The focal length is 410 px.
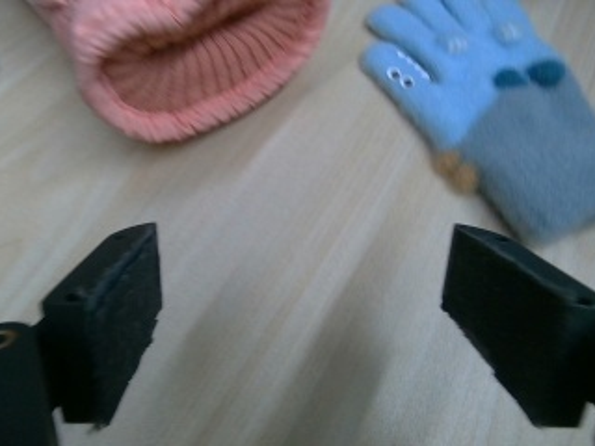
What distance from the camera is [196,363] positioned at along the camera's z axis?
0.117 meters

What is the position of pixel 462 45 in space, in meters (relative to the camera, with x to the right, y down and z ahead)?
(0.070, -0.076, 0.176)

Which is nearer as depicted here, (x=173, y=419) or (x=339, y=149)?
(x=173, y=419)

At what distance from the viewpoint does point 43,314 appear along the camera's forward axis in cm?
6.1

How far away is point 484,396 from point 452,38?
143 millimetres

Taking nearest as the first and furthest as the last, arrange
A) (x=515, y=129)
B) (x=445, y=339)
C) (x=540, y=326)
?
(x=540, y=326)
(x=445, y=339)
(x=515, y=129)

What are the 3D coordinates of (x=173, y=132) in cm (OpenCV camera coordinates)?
(-4.3, -3.1, 13.7)

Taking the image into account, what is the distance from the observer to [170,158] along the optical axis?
0.482ft

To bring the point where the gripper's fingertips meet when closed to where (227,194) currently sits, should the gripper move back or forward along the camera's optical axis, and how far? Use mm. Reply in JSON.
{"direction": "forward", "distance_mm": 29}

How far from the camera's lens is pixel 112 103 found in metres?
0.121

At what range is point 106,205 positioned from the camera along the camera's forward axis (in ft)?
0.445

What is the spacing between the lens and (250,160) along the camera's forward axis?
0.494 ft

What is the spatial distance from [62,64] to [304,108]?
0.104m

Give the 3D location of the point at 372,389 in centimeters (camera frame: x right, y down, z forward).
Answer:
(2.2, 4.9, 11.9)

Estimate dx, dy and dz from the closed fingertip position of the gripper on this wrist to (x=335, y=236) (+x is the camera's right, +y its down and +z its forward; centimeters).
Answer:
(1.2, -0.3, 2.6)

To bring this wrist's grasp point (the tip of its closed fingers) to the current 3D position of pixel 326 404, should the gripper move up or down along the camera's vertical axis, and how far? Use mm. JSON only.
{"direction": "down", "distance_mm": 44}

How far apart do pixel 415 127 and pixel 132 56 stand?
4.28 inches

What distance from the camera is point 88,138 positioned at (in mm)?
147

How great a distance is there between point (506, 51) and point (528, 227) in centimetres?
8.4

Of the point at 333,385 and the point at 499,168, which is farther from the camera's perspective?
the point at 499,168

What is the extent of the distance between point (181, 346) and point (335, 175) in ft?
0.263

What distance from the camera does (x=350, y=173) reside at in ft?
0.500

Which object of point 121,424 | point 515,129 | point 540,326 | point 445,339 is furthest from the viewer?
point 515,129

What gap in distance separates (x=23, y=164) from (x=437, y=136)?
0.155m

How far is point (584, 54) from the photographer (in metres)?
0.196

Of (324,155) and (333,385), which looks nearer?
(333,385)

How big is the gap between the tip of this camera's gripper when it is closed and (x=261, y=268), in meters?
0.024
